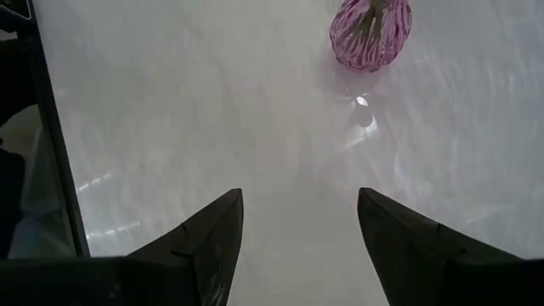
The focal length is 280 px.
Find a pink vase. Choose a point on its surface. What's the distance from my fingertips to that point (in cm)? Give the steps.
Where the fingertips would meet: pixel (302, 201), depth ~ 10.9 cm
Pink vase: pixel (367, 51), depth ~ 21.7 cm
Ahead = object depth - fingertip depth = 21.7 - 10.9 = 10.8 cm
Right of the fingertips ~ 6.2 cm
Down from the fingertips ~ -10.0 cm
Straight-line distance = sqrt(ahead**2 + right**2 + down**2) = sqrt(10.8**2 + 6.2**2 + (-10.0)**2) = 16.0 cm
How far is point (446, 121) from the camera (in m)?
0.244
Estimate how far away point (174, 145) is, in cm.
27.0
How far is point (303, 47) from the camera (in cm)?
26.3
